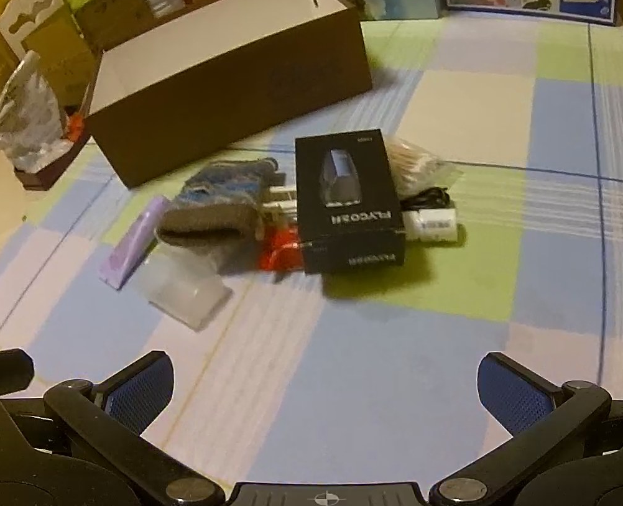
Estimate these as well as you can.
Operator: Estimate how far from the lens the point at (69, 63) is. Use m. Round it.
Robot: 1.22
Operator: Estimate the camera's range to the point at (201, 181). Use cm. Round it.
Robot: 45
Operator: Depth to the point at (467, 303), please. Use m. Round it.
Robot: 0.35
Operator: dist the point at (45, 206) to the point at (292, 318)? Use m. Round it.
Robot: 0.45
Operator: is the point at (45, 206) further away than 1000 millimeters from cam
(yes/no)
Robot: No.
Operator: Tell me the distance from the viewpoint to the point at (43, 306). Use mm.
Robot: 468
